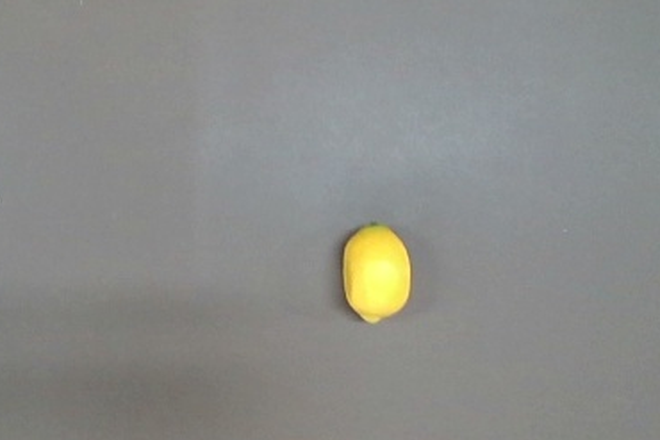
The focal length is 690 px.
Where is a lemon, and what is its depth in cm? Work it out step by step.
Location: (377, 266)
Opposite edges: (376, 223), (376, 321)
Apparent size = 321 - 223 = 98 px
Physical size ≈ 9.1 cm
Depth = focal length * physical size / apparent size = 690 * 9.1 / 98 = 64.1 cm
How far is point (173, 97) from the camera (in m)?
0.678
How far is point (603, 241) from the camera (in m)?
0.672
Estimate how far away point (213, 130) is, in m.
0.678
